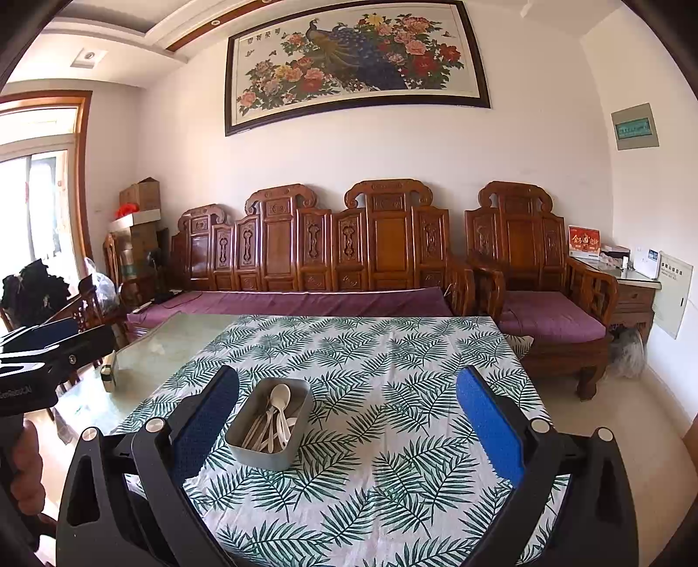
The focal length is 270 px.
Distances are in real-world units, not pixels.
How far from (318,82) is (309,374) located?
1733mm

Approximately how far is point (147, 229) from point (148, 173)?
0.656m

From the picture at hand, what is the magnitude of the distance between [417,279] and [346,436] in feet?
3.923

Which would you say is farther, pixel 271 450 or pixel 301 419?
pixel 301 419

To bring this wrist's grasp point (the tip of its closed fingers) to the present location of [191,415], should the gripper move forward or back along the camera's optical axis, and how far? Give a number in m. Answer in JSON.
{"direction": "back", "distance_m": 0.053}

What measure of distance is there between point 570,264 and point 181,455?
1821 mm

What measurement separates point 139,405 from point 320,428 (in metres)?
0.497

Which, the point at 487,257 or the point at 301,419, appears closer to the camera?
the point at 301,419

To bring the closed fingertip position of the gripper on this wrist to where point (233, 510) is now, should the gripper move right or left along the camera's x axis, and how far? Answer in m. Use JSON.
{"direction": "left", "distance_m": 0.181}

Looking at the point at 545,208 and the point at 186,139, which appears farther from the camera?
the point at 186,139

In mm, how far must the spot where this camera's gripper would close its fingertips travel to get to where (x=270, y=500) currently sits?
371

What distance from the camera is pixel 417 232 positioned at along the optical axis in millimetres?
1495

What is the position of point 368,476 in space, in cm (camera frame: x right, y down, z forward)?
(3.5, 29.9, 36.9)

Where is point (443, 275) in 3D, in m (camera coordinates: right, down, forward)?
(0.557, -0.108, 1.491)

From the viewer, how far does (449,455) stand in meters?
0.385

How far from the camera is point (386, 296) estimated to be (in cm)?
143.3

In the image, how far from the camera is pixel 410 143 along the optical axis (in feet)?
4.610

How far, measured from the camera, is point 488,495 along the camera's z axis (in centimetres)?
28.7

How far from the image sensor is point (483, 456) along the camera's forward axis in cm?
36.5

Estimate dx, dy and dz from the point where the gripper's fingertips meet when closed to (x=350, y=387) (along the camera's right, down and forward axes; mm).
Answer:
(7, 181, 471)

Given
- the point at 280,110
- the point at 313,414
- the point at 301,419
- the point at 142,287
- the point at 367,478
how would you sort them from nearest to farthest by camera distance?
the point at 367,478
the point at 301,419
the point at 313,414
the point at 280,110
the point at 142,287

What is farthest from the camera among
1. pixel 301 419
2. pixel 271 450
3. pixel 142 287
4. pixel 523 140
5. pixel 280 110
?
pixel 142 287

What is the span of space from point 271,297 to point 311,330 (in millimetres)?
763

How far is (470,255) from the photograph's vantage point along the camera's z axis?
143.2cm

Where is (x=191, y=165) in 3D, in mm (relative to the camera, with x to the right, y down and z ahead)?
(-1258, -1042, 1725)

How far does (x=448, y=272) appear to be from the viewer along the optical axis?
1.464 meters

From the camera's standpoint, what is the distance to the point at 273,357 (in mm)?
747
